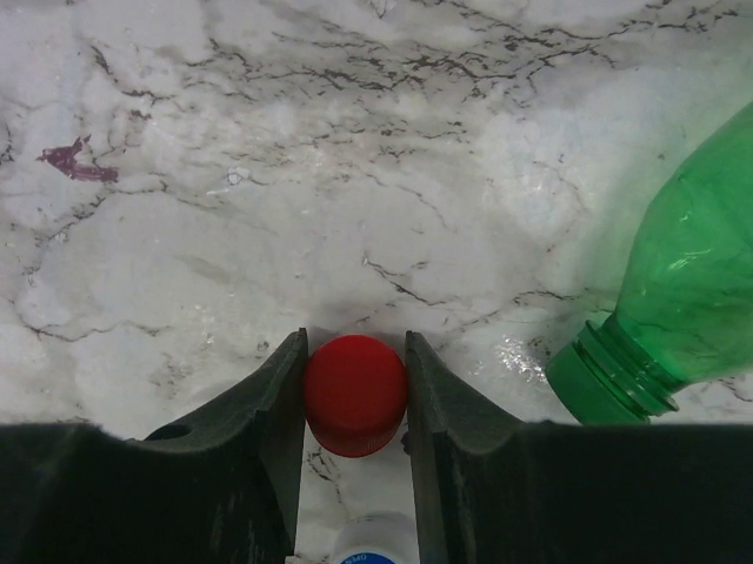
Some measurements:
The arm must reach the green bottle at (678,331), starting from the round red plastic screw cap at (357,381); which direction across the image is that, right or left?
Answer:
Right
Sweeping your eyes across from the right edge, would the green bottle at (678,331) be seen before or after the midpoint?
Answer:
Before
